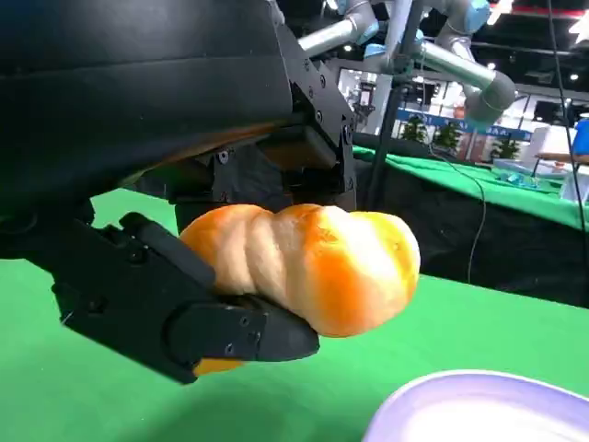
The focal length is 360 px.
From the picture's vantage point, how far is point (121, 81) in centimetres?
5.9

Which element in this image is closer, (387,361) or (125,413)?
(125,413)

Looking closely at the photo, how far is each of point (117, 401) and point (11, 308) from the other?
4.81 inches

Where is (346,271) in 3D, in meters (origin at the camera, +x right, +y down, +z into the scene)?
(0.014, 0.014, 0.108)

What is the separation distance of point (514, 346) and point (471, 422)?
0.134 meters

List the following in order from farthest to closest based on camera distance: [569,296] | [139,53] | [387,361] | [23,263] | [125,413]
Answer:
[569,296] > [23,263] > [387,361] > [125,413] > [139,53]

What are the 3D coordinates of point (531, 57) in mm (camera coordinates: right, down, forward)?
(2337, -1668, 3610)

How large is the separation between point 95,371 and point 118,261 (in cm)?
15.5

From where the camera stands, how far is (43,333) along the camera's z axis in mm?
217

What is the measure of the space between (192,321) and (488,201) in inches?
28.99

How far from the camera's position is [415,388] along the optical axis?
183 mm

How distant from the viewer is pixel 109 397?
0.583ft

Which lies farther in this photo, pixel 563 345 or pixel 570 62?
pixel 570 62

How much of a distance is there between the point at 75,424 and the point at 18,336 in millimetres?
86

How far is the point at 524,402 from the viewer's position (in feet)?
0.662

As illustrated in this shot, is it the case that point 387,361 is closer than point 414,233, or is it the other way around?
point 387,361

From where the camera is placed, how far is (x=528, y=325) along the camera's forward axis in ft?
1.109

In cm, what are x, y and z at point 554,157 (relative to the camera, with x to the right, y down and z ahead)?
(62.1, -15.8, 87.3)

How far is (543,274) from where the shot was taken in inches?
27.64

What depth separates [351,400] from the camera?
0.668 feet

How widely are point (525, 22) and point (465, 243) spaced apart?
3824 millimetres

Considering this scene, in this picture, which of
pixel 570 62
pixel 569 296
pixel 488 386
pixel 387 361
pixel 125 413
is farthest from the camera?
pixel 570 62

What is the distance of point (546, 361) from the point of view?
0.278m
